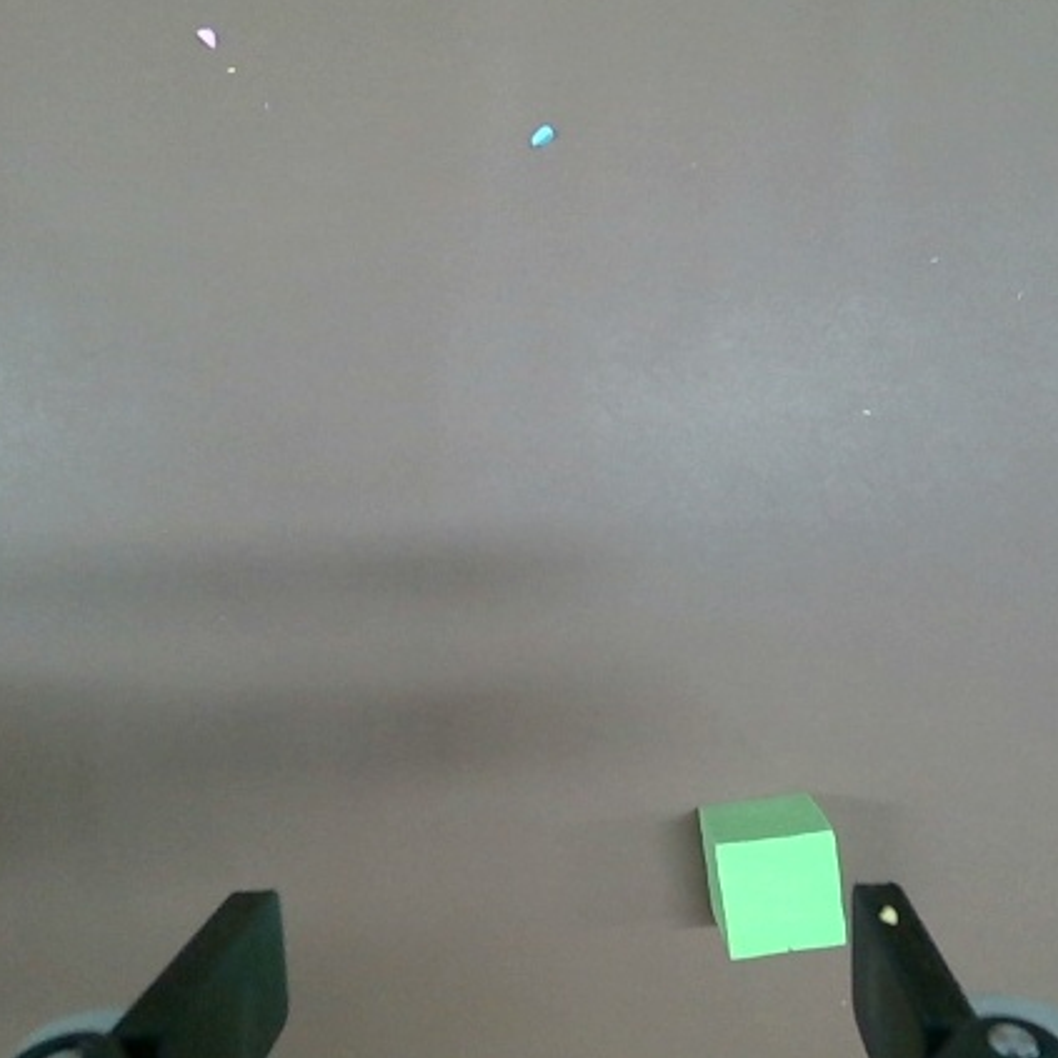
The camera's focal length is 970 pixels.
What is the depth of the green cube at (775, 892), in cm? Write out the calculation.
True span ≈ 7.7 cm
Edge pixels: (763, 798), (783, 952)
Span in the image = √((783 − 763)² + (952 − 798)²) = 155 px
Distance from the camera = focal length × true span / span in the image = 970 × 7.7 / 155 = 48.2 cm
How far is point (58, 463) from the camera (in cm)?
50.1
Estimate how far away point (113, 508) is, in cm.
50.4
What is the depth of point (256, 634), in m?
0.511
